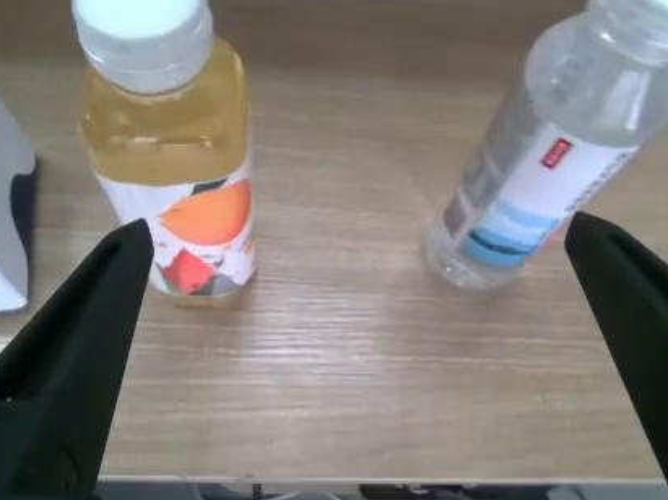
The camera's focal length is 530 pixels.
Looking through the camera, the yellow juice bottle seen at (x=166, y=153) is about 18.6 cm away.
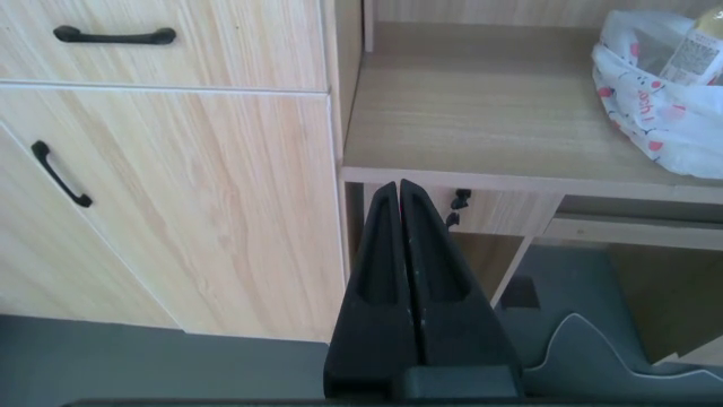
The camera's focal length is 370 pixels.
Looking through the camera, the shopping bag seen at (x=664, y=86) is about 44.3 cm away.
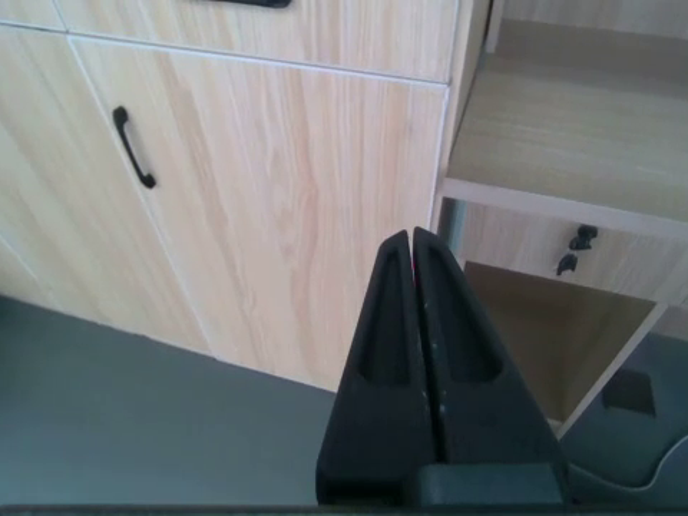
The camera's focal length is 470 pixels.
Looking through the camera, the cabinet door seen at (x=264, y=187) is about 59.6 cm away.
